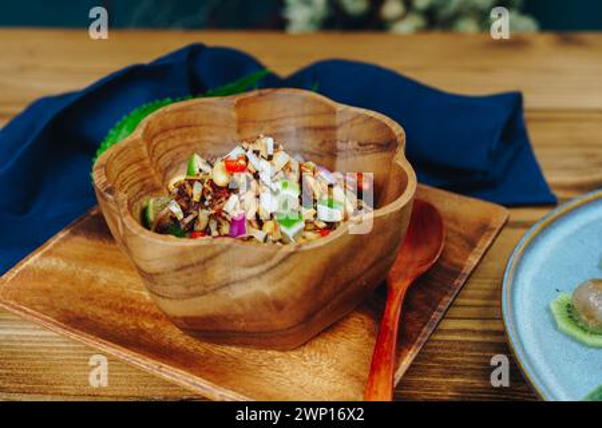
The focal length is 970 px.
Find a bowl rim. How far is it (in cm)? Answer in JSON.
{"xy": [229, 241], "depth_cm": 42.6}
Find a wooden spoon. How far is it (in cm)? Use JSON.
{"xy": [396, 288], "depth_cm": 50.1}
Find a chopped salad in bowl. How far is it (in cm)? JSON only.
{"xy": [257, 197], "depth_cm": 49.9}
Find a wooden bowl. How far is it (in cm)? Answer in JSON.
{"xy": [254, 268], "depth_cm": 43.1}
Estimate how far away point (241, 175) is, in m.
0.504
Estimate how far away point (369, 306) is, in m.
0.505
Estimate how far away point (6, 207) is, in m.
0.611
